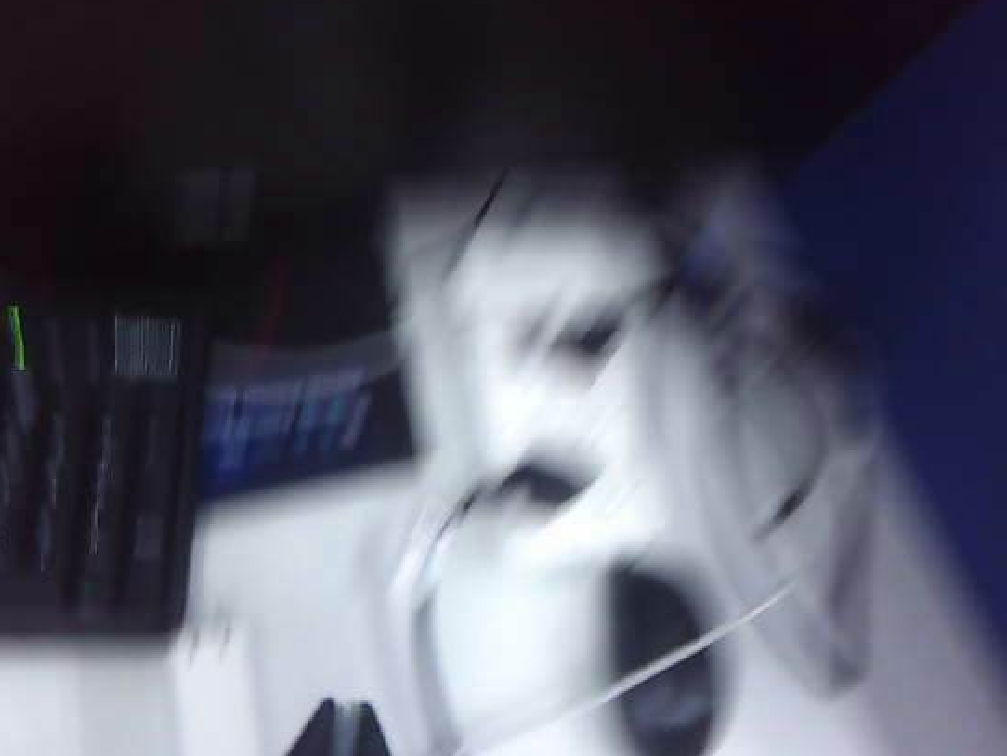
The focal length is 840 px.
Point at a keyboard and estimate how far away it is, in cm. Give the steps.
Position in the image: (10, 439)
Opposite edges: (9, 632), (12, 290)
Span in pixels = sqrt((12 - 9)^2 + (632 - 290)^2) = 342 px
Physical span: about 15.3 cm
Depth = focal length * physical span / span in pixels = 840 * 15.3 / 342 = 37.6 cm
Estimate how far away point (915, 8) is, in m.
0.345
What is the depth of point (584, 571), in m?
0.468
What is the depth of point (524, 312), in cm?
49.9
